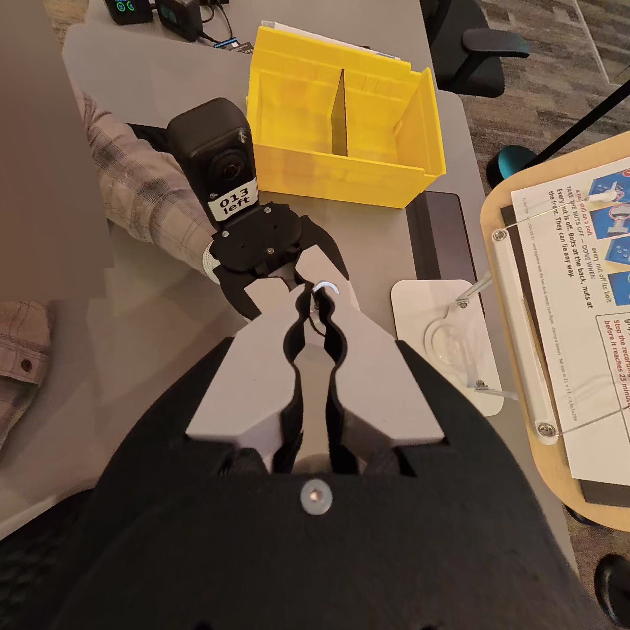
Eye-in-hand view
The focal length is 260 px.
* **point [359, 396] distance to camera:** 3 in
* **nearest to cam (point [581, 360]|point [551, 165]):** point [581, 360]
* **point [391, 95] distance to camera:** 19 in
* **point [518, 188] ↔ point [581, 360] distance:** 7 in
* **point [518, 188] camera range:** 11 in
